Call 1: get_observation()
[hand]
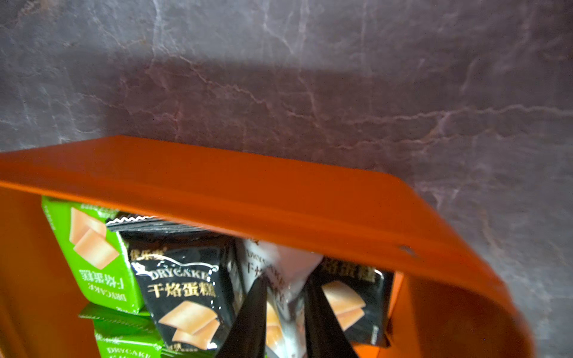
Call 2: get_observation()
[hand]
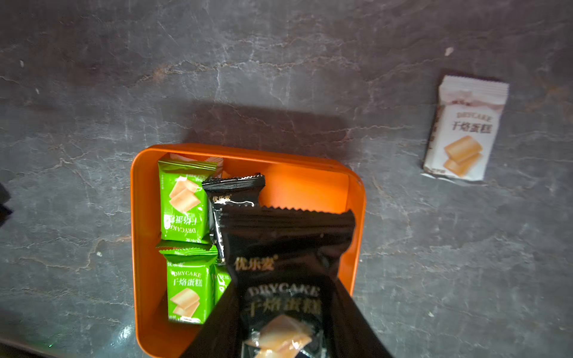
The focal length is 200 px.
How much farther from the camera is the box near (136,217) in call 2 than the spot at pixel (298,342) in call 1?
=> 85 mm
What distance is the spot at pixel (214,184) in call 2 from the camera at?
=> around 181 mm
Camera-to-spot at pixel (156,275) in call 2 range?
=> around 206 mm
